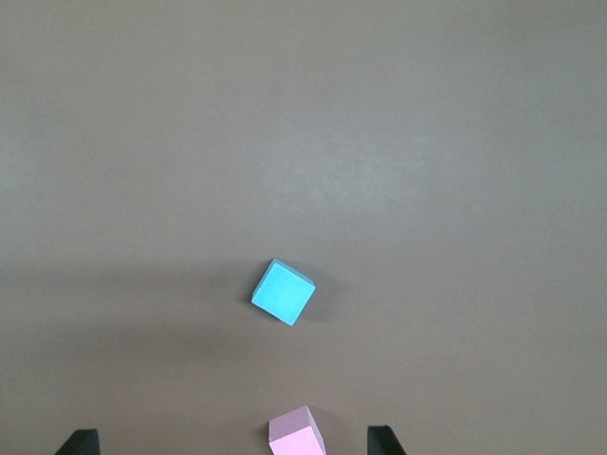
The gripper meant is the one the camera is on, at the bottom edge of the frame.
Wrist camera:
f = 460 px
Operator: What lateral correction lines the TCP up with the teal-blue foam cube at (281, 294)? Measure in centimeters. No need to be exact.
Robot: Looks like 4cm to the right.
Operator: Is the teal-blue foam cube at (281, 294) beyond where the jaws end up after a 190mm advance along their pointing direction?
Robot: Yes.
